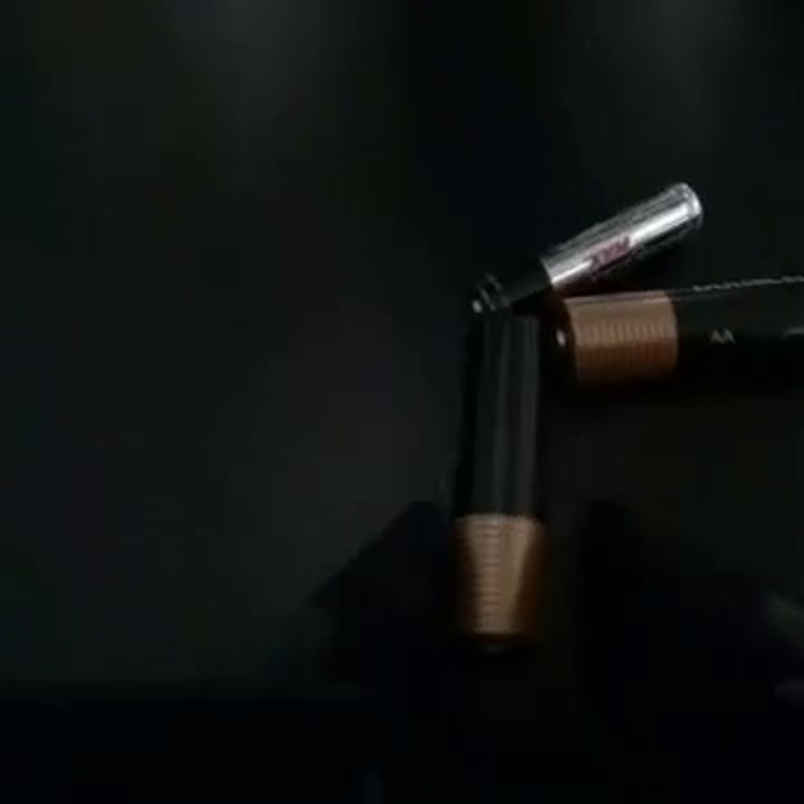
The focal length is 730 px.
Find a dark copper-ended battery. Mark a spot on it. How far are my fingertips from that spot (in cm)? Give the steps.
Where the fingertips would meet: at (507, 530), depth ≈ 10.9 cm
Dark copper-ended battery: at (749, 324), depth ≈ 11.2 cm
Forward = object depth − fingertip depth = 11.2 − 10.9 = 0.3 cm
Right of the fingertips ≈ 3.7 cm
Down from the fingertips ≈ -3.1 cm
Distance = √(forward² + right² + down²) = √(0.3² + 3.7² + (-3.1)²) = 4.8 cm
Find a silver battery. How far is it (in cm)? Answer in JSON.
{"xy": [659, 222], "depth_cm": 12.0}
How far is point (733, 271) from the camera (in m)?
0.122
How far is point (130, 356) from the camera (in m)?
0.117
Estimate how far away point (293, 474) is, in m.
0.109
